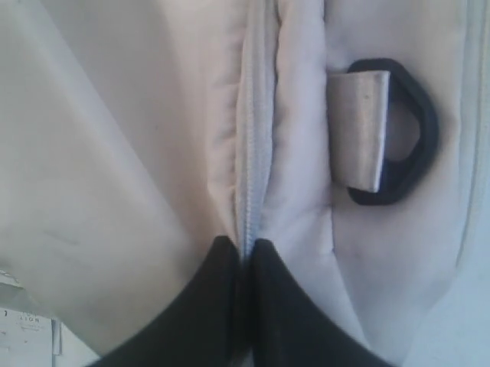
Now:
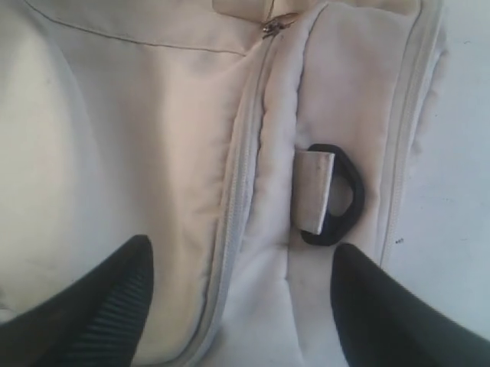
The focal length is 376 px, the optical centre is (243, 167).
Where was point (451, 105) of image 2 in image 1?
out of view
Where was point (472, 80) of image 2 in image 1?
out of view
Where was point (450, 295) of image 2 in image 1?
out of view
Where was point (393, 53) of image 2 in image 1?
out of view
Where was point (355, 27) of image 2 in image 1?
out of view
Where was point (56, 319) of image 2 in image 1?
on the gripper
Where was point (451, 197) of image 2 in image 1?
out of view
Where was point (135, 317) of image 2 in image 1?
on the gripper
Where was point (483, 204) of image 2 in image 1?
out of view
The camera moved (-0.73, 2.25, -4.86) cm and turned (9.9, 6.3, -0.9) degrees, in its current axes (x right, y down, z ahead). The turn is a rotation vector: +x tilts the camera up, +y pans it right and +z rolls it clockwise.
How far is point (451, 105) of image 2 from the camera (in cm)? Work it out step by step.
In image 1: out of view, so can't triangulate
Estimated depth ≈ 32.6 cm
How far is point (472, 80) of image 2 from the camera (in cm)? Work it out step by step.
In image 1: out of view, so can't triangulate
Estimated depth ≈ 32.6 cm
